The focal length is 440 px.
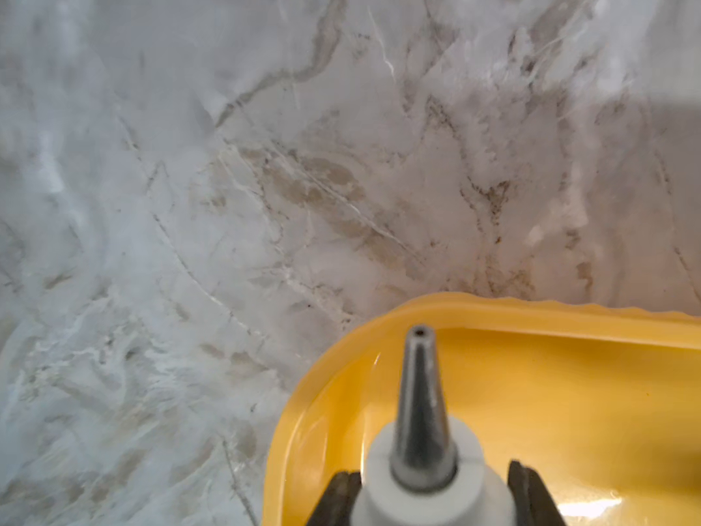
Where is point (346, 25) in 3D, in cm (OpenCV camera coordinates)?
(0.0, -8.2, 16.2)

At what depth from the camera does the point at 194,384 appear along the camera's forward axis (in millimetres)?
197

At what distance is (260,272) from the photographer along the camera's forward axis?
7.23 inches

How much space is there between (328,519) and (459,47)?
0.145 metres

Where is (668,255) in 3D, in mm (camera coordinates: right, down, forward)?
(123, -3, 150)

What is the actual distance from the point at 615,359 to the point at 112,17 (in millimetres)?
224

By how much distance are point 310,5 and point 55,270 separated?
0.140 meters

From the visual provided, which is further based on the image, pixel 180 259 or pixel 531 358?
pixel 180 259

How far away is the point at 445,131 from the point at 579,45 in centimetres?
5.7

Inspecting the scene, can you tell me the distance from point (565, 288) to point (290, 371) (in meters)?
0.115

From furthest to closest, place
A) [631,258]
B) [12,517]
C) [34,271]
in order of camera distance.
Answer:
[12,517] → [34,271] → [631,258]

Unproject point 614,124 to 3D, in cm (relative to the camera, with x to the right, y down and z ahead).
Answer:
(9.9, -4.8, 14.7)

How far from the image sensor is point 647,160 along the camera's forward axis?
14.6 cm

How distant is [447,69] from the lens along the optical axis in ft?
0.515

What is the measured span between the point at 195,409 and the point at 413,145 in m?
0.134

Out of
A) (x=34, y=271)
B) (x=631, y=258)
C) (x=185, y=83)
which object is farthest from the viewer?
(x=34, y=271)

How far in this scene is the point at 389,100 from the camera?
163mm

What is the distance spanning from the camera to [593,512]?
0.547 ft

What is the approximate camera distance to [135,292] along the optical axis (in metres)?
0.195

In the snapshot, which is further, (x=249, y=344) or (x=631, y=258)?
(x=249, y=344)

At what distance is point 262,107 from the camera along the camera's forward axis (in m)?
0.173

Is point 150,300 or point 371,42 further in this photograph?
point 150,300

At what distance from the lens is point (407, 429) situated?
0.068 meters
